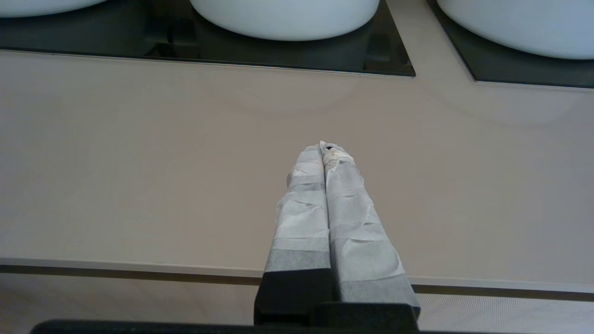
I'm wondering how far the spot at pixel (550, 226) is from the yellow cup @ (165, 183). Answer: No yellow cup in view
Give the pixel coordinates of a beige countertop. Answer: (186, 162)
